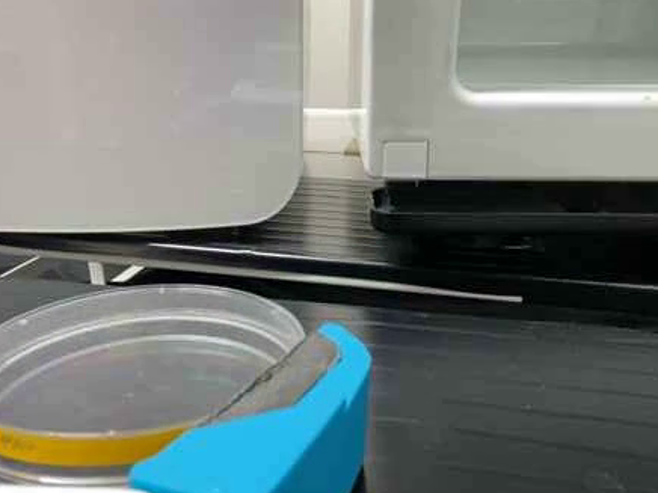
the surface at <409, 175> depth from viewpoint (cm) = 28.3
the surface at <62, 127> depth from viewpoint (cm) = 32.2
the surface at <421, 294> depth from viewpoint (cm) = 30.8
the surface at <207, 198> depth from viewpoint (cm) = 33.4
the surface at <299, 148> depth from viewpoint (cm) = 32.7
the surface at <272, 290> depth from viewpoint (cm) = 32.5
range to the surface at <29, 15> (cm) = 30.3
